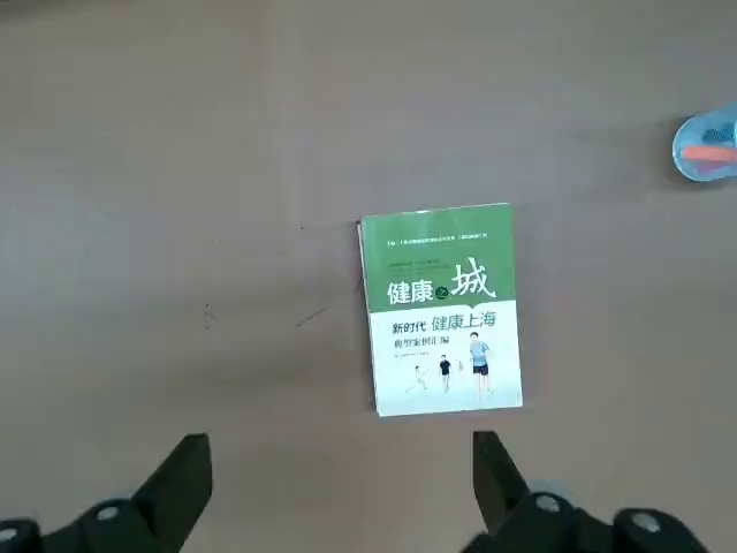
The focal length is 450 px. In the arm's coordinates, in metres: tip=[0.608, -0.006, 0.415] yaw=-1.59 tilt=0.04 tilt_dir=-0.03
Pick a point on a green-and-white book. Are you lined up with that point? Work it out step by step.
Green-and-white book: pixel (439, 309)
Where the gripper would land: (364, 298)
Offset right in the picture ≈ 0.088 m
Offset up in the picture ≈ -0.009 m
Picture right, in the arm's axes = (cos(yaw), sin(yaw)) = (cos(-1.59), sin(-1.59)) = (-0.019, -1.000)
Picture up, in the arm's axes = (-sin(yaw), cos(yaw)) = (1.000, -0.019)
Move = offset right × picture right + offset up × picture up = 0.088 × (-0.019, -1.000) + (-0.009) × (1.000, -0.019) = (-0.011, -0.088) m
Target = tip + move = (0.608, -0.006) + (-0.011, -0.088) = (0.597, -0.094) m
Length of the move = √((-0.011)² + (-0.088)²) = 0.089 m
Lined up (within 0.02 m)? 0.089 ≥ 0.02, so no
